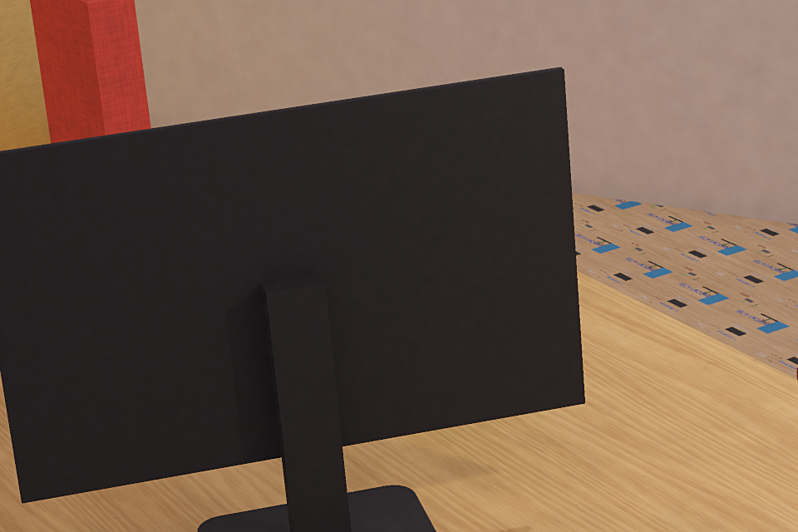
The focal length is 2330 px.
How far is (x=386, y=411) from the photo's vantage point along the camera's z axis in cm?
220.8

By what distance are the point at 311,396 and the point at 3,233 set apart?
1.053ft

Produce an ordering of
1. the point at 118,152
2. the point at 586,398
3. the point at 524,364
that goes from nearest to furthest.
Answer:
the point at 118,152, the point at 524,364, the point at 586,398

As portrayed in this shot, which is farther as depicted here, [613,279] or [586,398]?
[613,279]

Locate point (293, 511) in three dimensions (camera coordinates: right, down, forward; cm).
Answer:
(-10.0, 23.1, 219.2)

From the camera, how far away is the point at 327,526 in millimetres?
2205

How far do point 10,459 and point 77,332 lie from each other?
1.395ft

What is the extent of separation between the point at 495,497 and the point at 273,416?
26.2 cm

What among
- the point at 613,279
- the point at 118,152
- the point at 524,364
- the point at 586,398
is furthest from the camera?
the point at 613,279

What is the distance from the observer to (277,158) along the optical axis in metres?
2.099

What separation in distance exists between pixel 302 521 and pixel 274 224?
291mm

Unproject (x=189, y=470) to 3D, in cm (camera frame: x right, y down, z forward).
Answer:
(-19.7, 19.1, 218.2)

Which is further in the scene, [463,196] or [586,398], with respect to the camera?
[586,398]

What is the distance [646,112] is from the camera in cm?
550.5

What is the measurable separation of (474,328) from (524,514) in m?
0.203

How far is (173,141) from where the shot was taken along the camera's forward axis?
2.072 m

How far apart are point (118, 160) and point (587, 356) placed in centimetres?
74.2

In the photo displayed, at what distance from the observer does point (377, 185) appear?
83.83 inches

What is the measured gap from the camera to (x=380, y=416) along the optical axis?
7.245 ft

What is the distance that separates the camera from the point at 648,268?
17.064ft

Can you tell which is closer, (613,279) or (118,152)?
(118,152)

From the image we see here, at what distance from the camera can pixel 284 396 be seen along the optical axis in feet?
7.054

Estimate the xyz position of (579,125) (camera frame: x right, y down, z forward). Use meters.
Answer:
(0.437, -0.340, 5.626)
